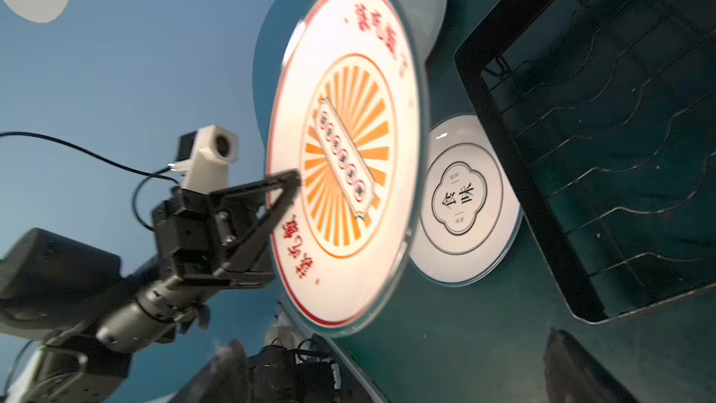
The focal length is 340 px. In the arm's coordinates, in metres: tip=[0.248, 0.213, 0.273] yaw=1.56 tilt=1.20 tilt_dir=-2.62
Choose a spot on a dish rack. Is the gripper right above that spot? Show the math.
Dish rack: at (663, 66)
Where the gripper would land: (678, 345)
Error right in the image ≈ 0.056 m (measured parallel to the ground, though from here the point appears left of the landing spot)
Error up in the image ≈ 0.193 m
Image right, in the arm's axes = (cos(yaw), sin(yaw)) = (cos(1.56), sin(1.56)) = (0.011, 1.000)
Image up, in the arm's axes = (-sin(yaw), cos(yaw)) = (-1.000, 0.011)
Move = error right * image right + error up * image up = 0.056 * (0.011, 1.000) + 0.193 * (-1.000, 0.011) = (-0.192, 0.058) m
New position = tip + move = (0.248, 0.213) + (-0.192, 0.058) = (0.056, 0.271) m
Distance to move = sqrt((-0.192)^2 + 0.058^2) = 0.201 m
Lined up (within 0.02 m)? 0.201 >= 0.02, so no
